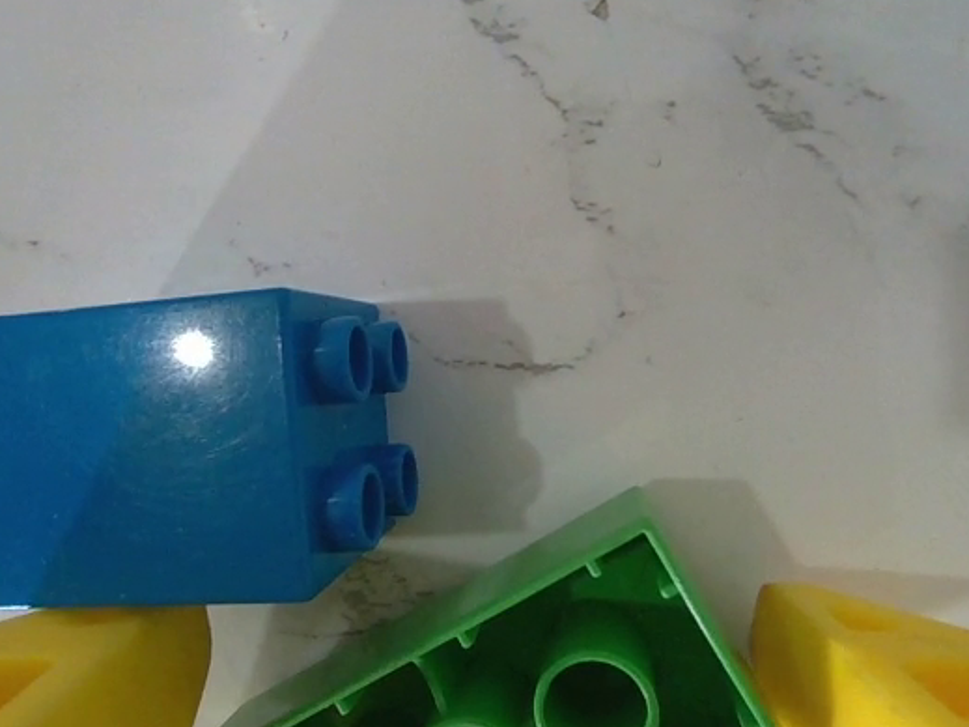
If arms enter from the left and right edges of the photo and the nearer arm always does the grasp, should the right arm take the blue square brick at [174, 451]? no
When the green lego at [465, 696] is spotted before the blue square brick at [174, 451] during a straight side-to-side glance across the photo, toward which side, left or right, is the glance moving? left
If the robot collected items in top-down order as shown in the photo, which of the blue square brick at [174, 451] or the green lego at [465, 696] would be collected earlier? the blue square brick
